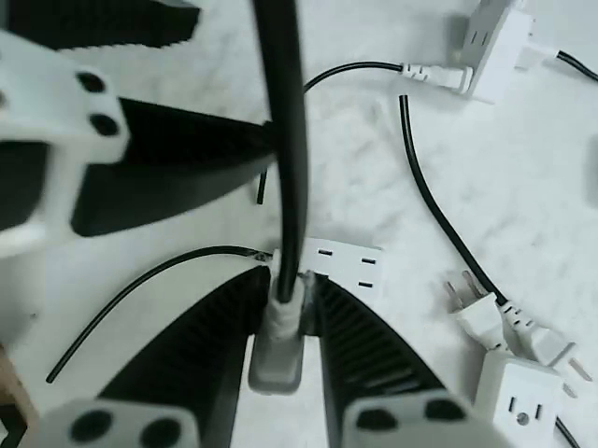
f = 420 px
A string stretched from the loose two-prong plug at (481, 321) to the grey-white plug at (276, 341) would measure 0.134 m.
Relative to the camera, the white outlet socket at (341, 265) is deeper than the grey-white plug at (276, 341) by 0.098 m.
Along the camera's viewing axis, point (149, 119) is 0.104 m out.
